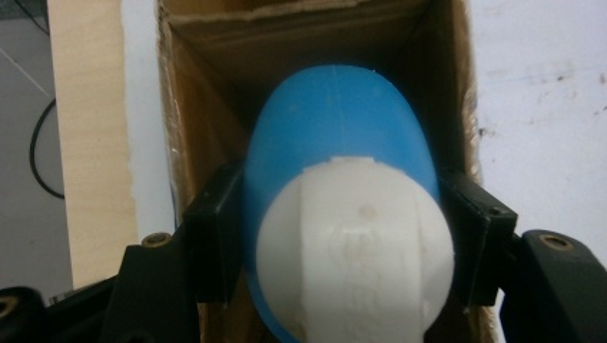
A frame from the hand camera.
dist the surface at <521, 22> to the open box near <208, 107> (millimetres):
268
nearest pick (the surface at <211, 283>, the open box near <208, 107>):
surface at <211, 283>
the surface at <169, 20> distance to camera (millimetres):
103
